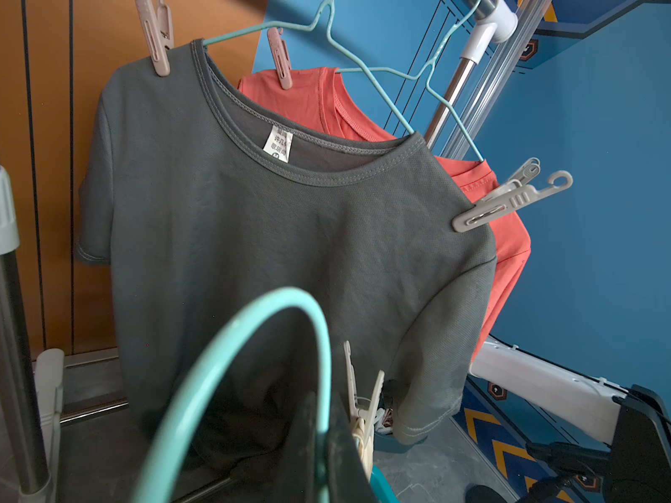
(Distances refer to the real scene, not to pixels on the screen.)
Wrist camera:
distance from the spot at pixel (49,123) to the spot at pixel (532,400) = 707 millimeters
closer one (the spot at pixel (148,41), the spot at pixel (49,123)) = The spot at pixel (148,41)
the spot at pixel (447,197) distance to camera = 239 millimeters
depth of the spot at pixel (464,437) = 699 millimeters
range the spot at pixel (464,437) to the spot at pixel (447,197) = 686 millimeters
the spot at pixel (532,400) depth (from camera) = 412 millimeters
